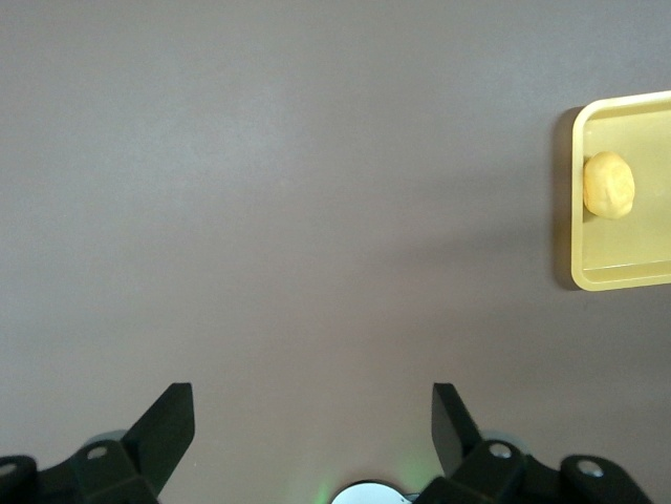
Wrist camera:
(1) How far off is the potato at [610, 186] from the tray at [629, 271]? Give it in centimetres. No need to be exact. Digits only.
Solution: 14
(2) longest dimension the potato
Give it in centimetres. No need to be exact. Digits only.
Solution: 9
